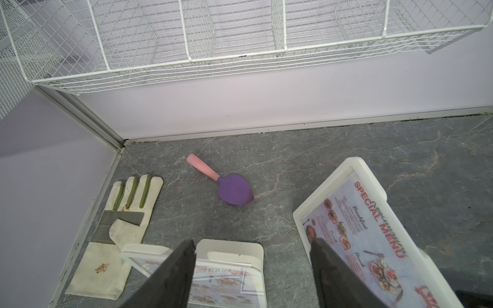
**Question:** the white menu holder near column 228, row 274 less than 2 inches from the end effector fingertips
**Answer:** No.

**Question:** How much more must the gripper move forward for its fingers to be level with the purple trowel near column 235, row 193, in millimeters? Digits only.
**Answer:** 282

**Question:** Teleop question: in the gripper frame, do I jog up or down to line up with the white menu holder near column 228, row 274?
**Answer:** down

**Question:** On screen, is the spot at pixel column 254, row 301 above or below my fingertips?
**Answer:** Below.

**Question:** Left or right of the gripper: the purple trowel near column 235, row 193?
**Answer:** left

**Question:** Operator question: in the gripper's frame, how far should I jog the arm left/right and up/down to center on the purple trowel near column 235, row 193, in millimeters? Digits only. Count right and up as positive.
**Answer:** -33, -195

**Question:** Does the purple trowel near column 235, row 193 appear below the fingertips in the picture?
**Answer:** No.

